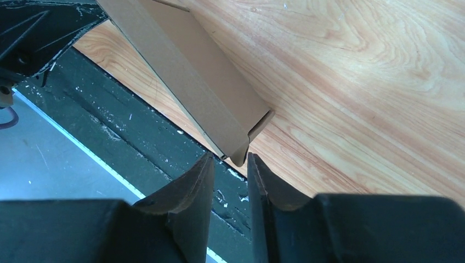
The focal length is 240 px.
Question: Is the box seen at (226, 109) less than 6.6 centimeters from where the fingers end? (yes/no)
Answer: Yes

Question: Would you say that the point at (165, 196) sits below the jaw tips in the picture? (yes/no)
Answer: Yes

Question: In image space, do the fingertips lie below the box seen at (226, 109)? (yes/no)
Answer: Yes

